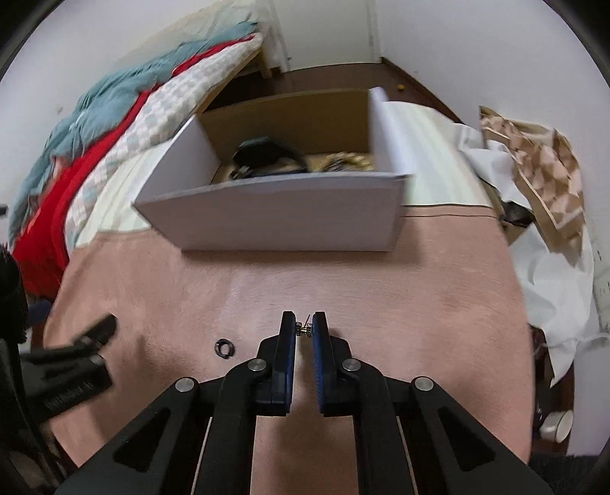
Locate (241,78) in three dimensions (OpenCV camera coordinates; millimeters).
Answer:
(-609, -1770, 1747)

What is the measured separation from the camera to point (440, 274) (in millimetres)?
143

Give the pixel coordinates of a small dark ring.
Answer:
(224, 347)

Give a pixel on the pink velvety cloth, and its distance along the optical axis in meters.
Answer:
(439,297), 0.136 meters

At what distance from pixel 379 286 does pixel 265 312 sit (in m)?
0.078

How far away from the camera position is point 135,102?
1.522 feet

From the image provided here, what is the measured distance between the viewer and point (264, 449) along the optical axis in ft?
0.354

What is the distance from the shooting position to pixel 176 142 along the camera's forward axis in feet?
0.557

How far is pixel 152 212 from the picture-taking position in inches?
5.62

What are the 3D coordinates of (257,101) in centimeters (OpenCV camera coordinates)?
(-4.2, -14.4, 17.6)

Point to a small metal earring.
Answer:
(305, 329)

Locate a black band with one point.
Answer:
(267,154)

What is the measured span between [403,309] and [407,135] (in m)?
0.200

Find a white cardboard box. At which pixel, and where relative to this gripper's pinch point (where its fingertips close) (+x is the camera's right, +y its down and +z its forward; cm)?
(275, 225), offset (-1.9, -5.7, 1.6)

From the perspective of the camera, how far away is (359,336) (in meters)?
0.135

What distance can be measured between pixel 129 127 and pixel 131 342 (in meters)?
0.578

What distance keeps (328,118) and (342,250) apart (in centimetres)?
12.4

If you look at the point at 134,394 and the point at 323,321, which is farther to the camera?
the point at 134,394

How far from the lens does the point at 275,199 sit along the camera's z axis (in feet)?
0.405

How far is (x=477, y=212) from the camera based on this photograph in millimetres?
160

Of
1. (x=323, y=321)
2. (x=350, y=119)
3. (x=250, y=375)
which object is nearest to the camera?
(x=250, y=375)

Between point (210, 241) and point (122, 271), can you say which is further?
point (122, 271)
